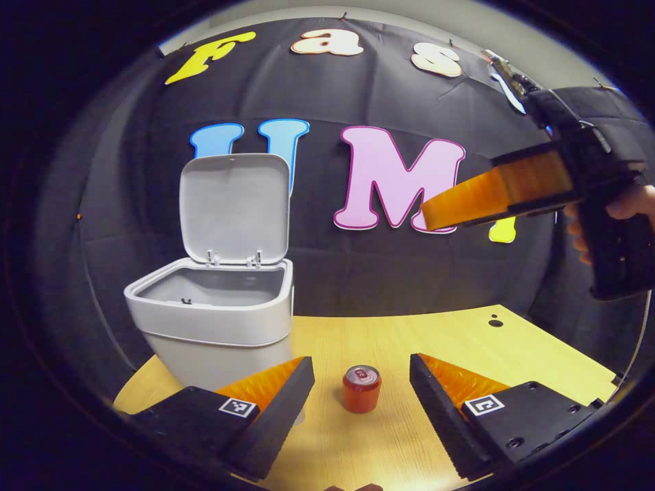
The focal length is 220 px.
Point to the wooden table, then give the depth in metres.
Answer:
(471,341), 0.478 metres

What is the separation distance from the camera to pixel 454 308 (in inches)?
25.83

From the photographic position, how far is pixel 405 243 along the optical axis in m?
0.577

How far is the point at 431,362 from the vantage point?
0.363 feet

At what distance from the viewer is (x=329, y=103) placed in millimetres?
472

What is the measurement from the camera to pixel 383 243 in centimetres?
57.9

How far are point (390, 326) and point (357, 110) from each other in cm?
72.5

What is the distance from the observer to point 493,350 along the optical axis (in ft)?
1.354

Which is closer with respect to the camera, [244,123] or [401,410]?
[401,410]

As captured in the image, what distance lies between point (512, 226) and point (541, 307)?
49.8 centimetres

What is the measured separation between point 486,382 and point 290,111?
66.1 cm

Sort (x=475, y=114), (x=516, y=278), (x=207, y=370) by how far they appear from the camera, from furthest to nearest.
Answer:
(x=516, y=278), (x=475, y=114), (x=207, y=370)

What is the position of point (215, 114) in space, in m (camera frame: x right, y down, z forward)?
(-0.337, -0.415, 0.454)

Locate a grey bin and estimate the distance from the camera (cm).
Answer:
(218,324), 16.4 cm

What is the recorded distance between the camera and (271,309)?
18.9cm

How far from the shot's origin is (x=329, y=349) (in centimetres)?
51.5

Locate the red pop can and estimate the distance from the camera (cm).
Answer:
(361, 389), 25.9 cm

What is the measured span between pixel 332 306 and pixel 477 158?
690mm

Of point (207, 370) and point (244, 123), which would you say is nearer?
point (207, 370)

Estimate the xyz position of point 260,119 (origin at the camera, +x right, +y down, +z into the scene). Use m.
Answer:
(-0.195, -0.377, 0.474)
